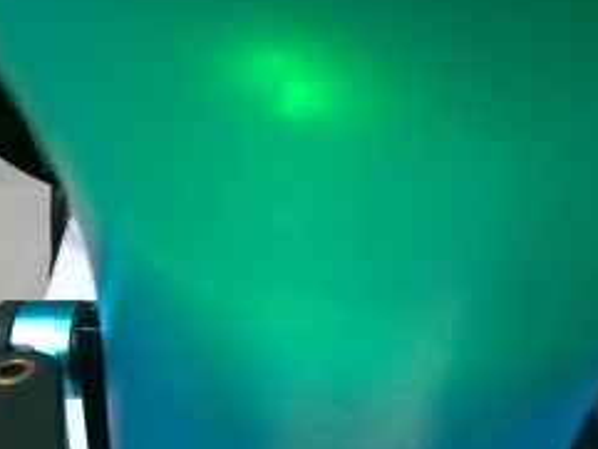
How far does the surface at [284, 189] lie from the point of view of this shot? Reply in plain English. Depth: 4.7 cm.
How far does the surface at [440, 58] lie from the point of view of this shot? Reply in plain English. Depth: 4.4 cm.
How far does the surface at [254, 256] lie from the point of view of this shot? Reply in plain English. Depth: 4.9 cm.
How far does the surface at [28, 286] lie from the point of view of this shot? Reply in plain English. Depth: 107.5 cm.
